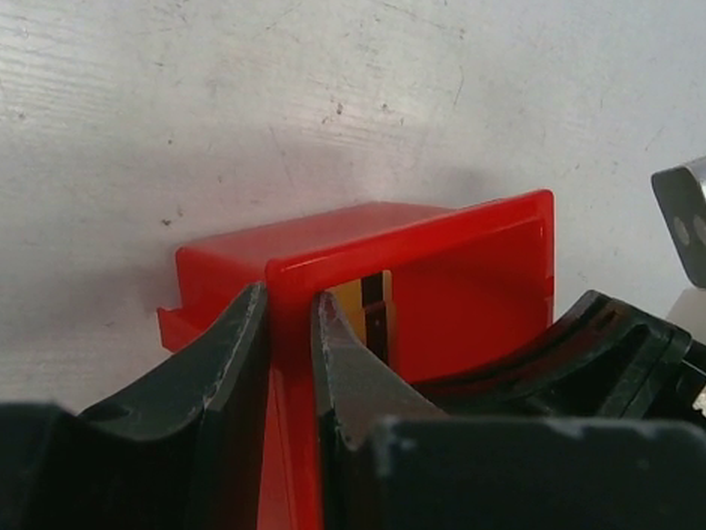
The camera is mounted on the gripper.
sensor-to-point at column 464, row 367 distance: 0.250 meters
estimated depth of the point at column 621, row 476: 0.033 meters
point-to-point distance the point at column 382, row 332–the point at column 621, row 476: 0.224 meters
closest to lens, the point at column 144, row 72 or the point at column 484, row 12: The point at column 144, row 72
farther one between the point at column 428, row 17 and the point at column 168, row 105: The point at column 428, row 17
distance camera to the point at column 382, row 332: 0.257 meters
